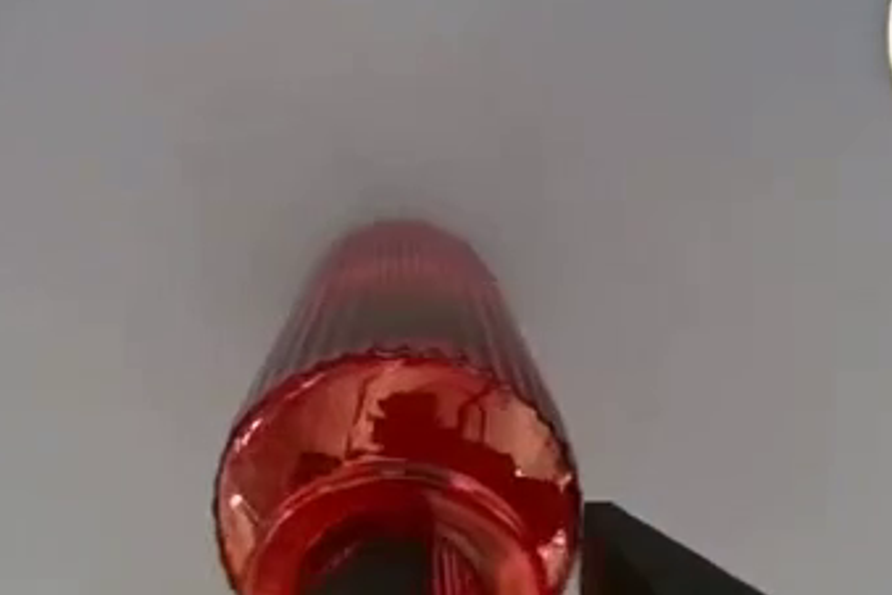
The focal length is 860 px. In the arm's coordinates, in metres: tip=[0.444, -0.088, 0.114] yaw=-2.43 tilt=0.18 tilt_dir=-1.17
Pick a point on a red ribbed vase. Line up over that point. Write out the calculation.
Red ribbed vase: pixel (396, 525)
Where the gripper would land: (502, 536)
Gap right in the image ≈ -0.014 m
Gap up in the image ≈ 0.007 m
Image right, in the arm's axes = (cos(yaw), sin(yaw)) = (cos(-2.43), sin(-2.43)) = (-0.757, -0.653)
Image up, in the arm's axes = (-sin(yaw), cos(yaw)) = (0.653, -0.757)
Move = gap right * image right + gap up * image up = -0.014 * (-0.757, -0.653) + 0.007 * (0.653, -0.757) = (0.015, 0.004) m
Goal = tip + move = (0.444, -0.088) + (0.015, 0.004) = (0.459, -0.084) m
Length of the move = sqrt(0.015^2 + 0.004^2) = 0.016 m
Lined up before moving (within 0.02 m)? 0.016 < 0.02, so yes
